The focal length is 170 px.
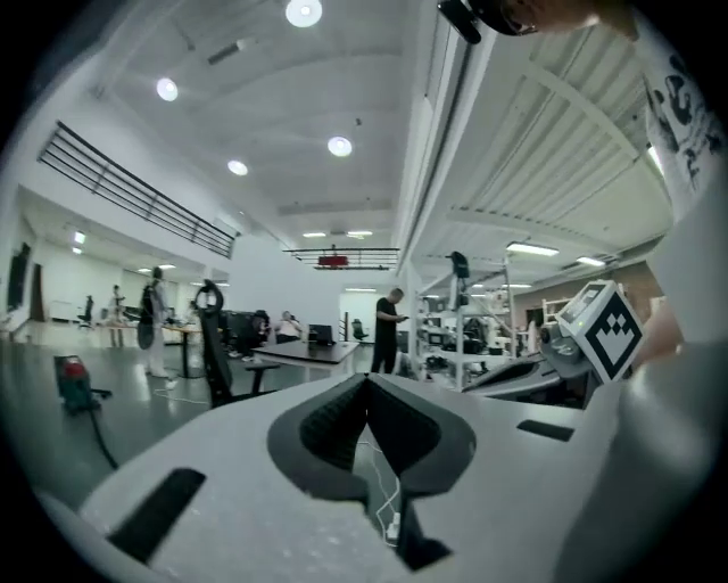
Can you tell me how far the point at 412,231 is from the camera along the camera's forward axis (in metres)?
3.057

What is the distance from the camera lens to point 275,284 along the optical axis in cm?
471.1

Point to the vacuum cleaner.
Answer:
[74,382]

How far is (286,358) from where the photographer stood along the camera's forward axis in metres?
1.295

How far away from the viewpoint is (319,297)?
4.745 meters

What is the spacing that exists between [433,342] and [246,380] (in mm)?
2875

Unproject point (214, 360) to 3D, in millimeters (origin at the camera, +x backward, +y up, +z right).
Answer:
(-572, -304, -648)

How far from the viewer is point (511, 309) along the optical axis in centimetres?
135.6

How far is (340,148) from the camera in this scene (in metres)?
3.468

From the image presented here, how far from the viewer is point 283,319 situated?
13.018 feet

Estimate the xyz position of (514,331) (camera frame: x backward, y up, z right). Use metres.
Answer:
(-1.321, -0.404, 1.453)

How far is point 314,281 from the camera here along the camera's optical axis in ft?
15.836

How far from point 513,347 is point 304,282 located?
477.3cm
